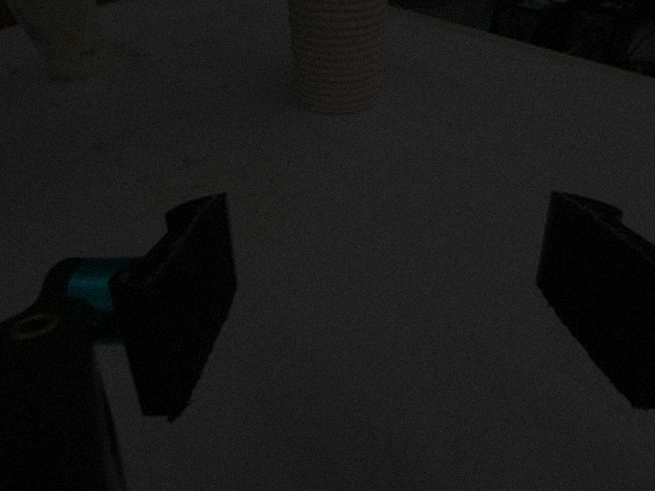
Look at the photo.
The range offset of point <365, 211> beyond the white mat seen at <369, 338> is 62 millimeters.
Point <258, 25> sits 498 millimeters from the camera.
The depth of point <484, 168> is 284 millimeters.
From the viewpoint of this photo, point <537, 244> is 234 millimeters away.
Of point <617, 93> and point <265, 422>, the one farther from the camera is point <617, 93>.
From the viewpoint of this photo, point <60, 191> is 289 millimeters away.
